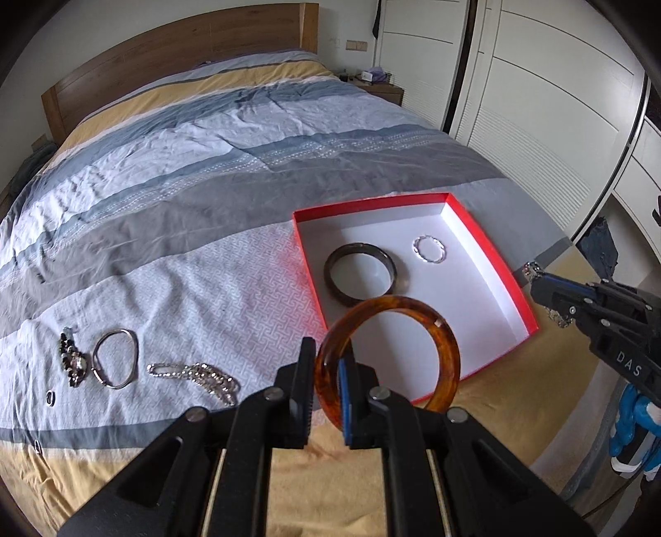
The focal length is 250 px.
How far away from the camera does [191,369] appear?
19.3 cm

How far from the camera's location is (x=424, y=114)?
1.258 m

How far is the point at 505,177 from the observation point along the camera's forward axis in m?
0.429

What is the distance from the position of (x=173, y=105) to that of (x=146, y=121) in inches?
6.10

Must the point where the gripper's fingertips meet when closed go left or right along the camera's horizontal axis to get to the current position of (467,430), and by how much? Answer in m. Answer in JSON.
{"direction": "right", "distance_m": 0.042}

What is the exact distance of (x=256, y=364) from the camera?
0.200 metres

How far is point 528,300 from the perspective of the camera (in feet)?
0.791

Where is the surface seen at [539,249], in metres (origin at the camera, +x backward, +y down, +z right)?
(-0.301, -0.047, 0.343)

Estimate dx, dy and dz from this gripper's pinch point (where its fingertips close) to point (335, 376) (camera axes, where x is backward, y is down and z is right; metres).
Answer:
(0.026, 0.008, 0.004)

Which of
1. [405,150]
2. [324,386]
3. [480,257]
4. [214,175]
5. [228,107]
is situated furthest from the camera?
[228,107]

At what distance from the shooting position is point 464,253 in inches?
11.10

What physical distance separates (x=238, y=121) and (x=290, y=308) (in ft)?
1.835

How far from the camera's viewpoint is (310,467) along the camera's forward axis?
0.149m

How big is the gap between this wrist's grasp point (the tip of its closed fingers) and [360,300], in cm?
10.4

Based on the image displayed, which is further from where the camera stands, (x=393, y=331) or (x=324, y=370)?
(x=393, y=331)

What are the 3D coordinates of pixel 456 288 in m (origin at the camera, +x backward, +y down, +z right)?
(-0.254, 0.012, 0.142)

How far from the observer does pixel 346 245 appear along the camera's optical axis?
0.866 ft

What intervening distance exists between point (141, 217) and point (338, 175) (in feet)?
1.041

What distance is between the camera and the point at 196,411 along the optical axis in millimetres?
66

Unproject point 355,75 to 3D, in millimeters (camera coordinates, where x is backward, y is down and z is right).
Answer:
(-1368, -1435, 201)

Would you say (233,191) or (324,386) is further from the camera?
(233,191)

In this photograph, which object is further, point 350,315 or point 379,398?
point 350,315

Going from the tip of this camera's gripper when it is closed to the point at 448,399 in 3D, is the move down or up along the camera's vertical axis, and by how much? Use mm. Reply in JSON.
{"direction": "down", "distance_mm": 27}

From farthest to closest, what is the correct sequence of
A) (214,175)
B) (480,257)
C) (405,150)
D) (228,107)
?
1. (228,107)
2. (405,150)
3. (214,175)
4. (480,257)

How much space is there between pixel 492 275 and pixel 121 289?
0.437m

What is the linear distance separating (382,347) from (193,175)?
401 mm

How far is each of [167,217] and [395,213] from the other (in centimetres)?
31.3
